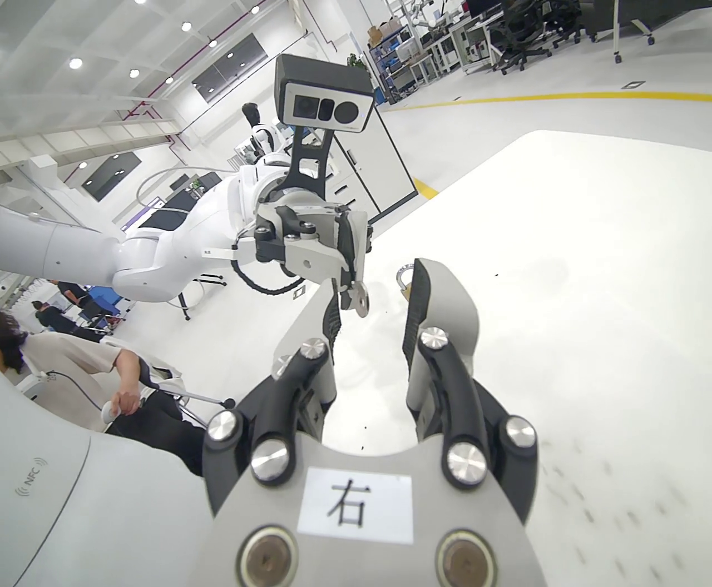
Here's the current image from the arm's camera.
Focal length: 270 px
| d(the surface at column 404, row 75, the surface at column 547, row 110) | 4.1 meters |
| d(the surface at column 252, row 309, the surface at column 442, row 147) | 2.8 meters |
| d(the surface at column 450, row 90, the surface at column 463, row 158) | 3.1 meters |
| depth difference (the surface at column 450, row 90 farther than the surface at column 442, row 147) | 1.6 meters |
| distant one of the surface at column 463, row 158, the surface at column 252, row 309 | the surface at column 252, row 309 |
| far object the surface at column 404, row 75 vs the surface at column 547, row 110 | the surface at column 404, row 75 |
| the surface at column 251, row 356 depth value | 2.2 meters |
